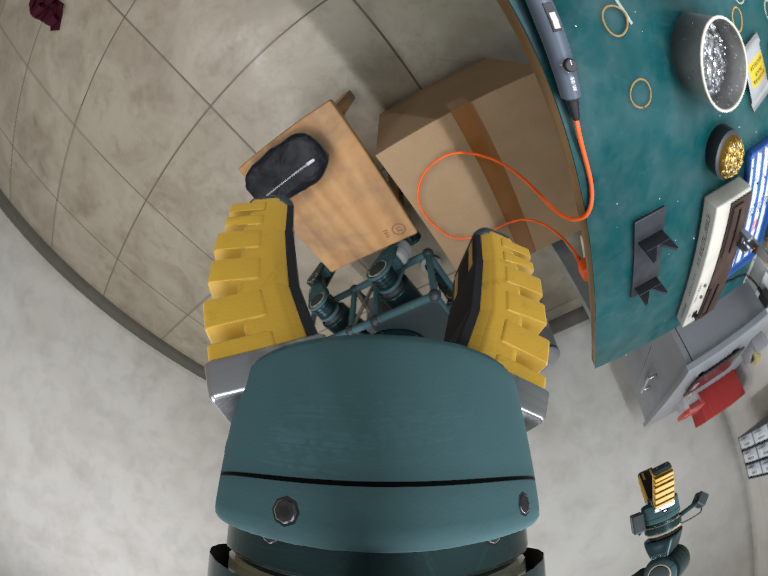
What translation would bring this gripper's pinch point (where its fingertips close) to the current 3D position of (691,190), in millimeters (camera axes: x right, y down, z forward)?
(417, -118, 109)

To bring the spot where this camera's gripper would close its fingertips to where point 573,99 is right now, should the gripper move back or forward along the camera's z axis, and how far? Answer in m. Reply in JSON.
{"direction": "forward", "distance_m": 0.059}

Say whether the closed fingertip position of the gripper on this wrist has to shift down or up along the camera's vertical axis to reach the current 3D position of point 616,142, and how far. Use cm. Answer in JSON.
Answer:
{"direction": "up", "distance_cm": 13.5}

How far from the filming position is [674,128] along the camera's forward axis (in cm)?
18.0

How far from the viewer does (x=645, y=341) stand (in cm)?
48.4

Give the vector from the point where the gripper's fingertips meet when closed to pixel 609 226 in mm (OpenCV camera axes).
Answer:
(279, -62, 167)

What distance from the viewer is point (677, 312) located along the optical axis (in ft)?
1.355

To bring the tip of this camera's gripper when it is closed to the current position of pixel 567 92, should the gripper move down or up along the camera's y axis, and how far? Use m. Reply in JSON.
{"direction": "up", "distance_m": 0.148}

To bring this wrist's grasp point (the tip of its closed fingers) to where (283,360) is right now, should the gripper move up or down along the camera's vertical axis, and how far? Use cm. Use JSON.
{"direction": "down", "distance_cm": 2.6}

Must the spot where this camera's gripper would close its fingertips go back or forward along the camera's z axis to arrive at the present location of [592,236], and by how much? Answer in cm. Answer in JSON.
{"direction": "forward", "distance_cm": 18.0}

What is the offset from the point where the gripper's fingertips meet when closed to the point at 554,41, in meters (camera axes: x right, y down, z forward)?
(0.131, -0.174, 0.025)

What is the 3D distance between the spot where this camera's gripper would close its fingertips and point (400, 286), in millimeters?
712

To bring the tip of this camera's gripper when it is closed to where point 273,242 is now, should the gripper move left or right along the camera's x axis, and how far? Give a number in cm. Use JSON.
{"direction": "left", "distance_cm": 3.2}

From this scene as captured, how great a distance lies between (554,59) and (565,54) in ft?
0.036

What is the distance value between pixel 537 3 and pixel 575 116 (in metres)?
0.105

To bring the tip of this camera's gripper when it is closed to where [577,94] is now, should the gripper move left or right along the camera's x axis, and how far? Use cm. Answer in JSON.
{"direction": "right", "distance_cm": 16.2}

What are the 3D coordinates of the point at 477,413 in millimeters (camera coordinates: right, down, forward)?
(14, 19, 41)

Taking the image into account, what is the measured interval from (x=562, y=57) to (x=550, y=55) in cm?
1.0

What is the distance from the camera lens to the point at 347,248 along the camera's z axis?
75.9cm

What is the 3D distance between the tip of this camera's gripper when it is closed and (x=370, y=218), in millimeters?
597
